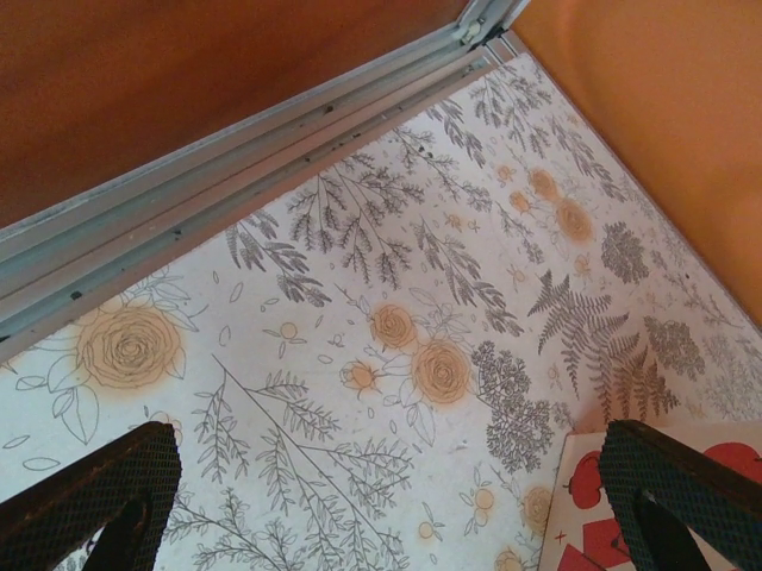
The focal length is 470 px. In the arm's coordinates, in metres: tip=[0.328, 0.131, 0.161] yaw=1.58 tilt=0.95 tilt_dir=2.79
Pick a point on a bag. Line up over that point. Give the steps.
Bag: pixel (594, 531)
Going straight down, the gripper lands at: (248, 467)
Gap right in the picture: about 0.177 m
Gap up in the picture: about -0.033 m
Picture right, in the arm's axes = (cos(yaw), sin(yaw)) = (cos(1.58), sin(1.58)) = (-0.009, 1.000)
Picture up, in the arm's axes = (-sin(yaw), cos(yaw)) = (-1.000, -0.009)
Move = gap right * picture right + gap up * picture up = 0.177 * (-0.009, 1.000) + (-0.033) * (-1.000, -0.009) = (0.031, 0.177) m
Target = tip + move = (0.328, 0.131) + (0.031, 0.177) = (0.359, 0.308) m
Distance to move = sqrt(0.031^2 + 0.177^2) = 0.180 m
Already lined up (within 0.02 m)? 0.180 >= 0.02, so no
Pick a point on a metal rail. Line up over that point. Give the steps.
Metal rail: pixel (238, 179)
Going straight down, the gripper lands at: (248, 467)
Gap right in the picture: about -0.022 m
Gap up in the picture: about 0.164 m
Picture right, in the arm's axes = (cos(yaw), sin(yaw)) = (cos(1.58), sin(1.58)) = (-0.009, 1.000)
Picture up, in the arm's axes = (-sin(yaw), cos(yaw)) = (-1.000, -0.009)
Move = gap right * picture right + gap up * picture up = -0.022 * (-0.009, 1.000) + 0.164 * (-1.000, -0.009) = (-0.164, -0.023) m
Target = tip + move = (0.328, 0.131) + (-0.164, -0.023) = (0.164, 0.108) m
Distance to move = sqrt((-0.164)^2 + (-0.023)^2) = 0.166 m
Already lined up (within 0.02 m)? 0.166 >= 0.02, so no
